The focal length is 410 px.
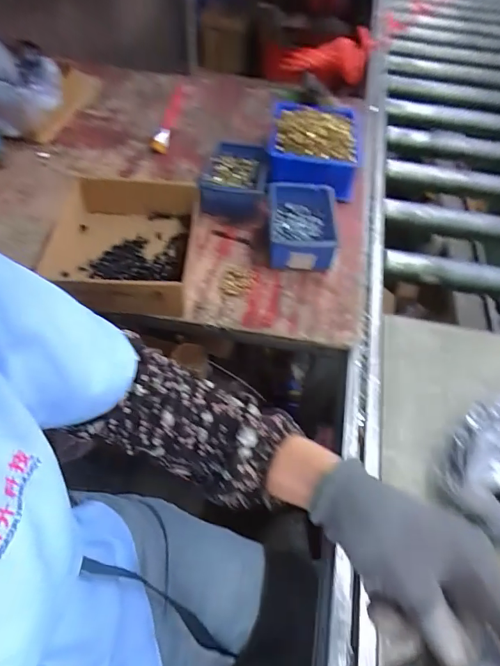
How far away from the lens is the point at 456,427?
447 mm

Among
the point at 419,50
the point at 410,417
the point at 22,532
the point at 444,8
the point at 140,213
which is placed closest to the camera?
the point at 22,532

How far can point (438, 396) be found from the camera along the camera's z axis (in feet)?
1.605

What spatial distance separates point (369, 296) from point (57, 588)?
524 mm

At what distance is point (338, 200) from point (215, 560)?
58.8 cm

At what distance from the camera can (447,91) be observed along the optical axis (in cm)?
117.8

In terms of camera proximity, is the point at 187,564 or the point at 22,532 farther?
the point at 187,564

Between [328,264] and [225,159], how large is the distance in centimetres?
28.1

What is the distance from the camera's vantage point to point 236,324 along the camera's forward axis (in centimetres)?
52.9

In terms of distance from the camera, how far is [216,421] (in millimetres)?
327

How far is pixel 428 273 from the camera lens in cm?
69.8

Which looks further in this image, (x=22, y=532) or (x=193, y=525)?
(x=193, y=525)

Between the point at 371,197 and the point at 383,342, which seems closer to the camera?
the point at 383,342

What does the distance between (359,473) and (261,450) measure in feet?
0.231

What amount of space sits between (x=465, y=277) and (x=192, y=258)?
0.441 meters

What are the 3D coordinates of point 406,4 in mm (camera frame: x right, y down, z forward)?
(624, -1301, 1765)

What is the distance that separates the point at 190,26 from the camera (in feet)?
7.662

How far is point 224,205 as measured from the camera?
0.659m

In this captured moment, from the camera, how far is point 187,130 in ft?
2.873

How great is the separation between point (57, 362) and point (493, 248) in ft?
2.746

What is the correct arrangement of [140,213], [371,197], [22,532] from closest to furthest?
[22,532]
[140,213]
[371,197]

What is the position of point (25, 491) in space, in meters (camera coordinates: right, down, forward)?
(-0.128, 0.091, 0.229)

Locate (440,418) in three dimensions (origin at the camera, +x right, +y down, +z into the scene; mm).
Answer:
(225, 103, 479)
